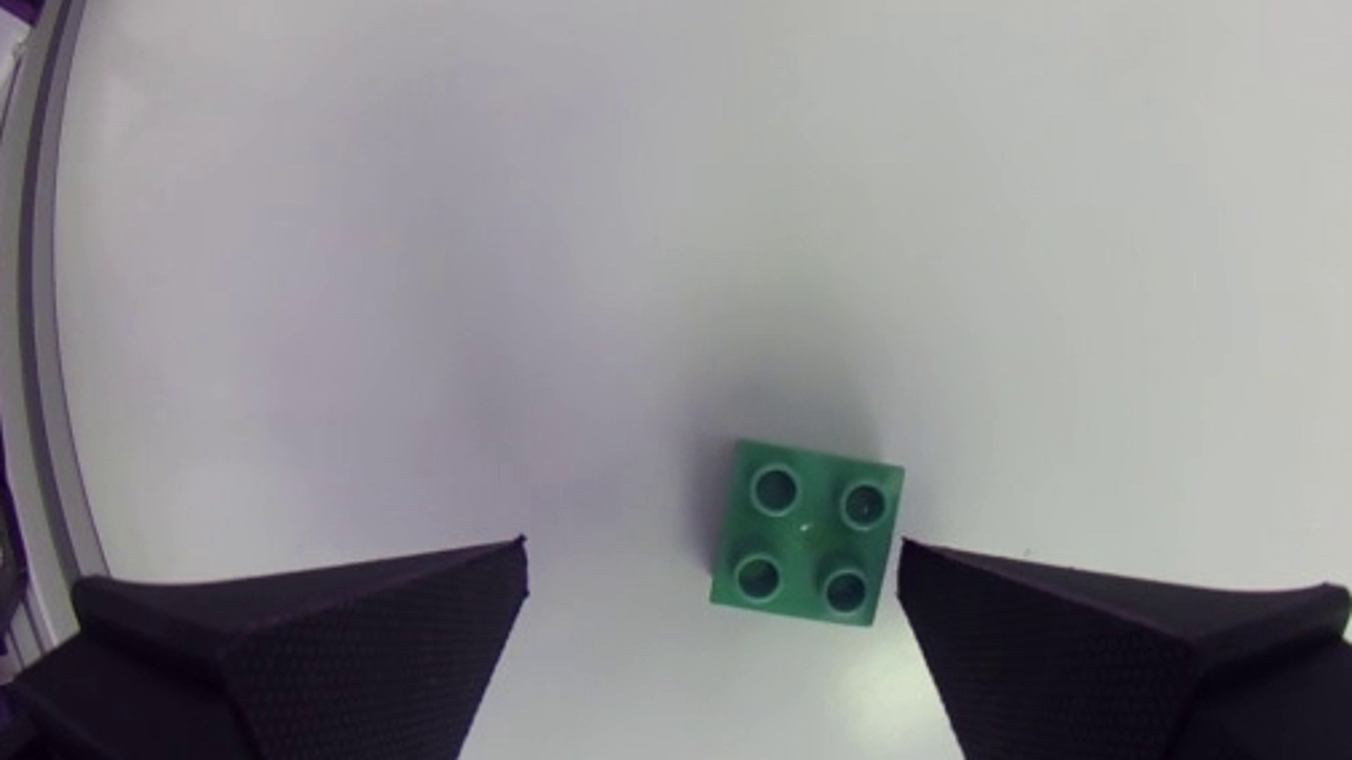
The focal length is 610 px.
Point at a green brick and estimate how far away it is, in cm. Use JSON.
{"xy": [807, 528], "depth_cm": 11.6}
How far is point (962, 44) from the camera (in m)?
0.133
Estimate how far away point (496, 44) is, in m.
0.135
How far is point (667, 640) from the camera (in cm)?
12.7
